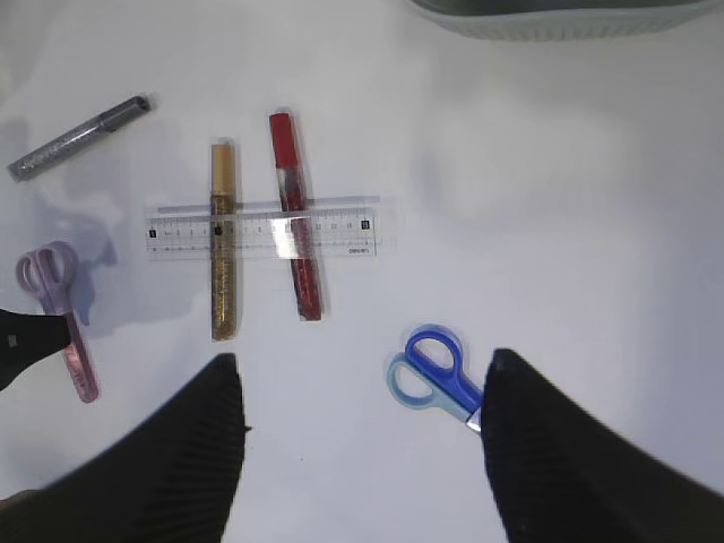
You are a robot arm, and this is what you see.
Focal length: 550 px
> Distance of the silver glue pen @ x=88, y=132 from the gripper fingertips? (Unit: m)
approx. 0.343 m
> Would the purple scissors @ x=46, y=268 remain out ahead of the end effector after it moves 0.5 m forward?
no
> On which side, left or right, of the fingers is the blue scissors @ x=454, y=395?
right
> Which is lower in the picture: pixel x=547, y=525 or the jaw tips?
pixel x=547, y=525
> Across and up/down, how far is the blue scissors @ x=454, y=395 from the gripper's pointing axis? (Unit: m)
0.059 m right and 0.142 m down
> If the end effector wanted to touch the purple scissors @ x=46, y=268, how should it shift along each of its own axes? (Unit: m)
0.232 m left, 0.115 m down and 0.288 m forward
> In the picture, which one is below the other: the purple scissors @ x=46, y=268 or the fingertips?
the fingertips
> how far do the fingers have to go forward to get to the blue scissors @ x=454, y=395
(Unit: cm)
approx. 16.3 cm
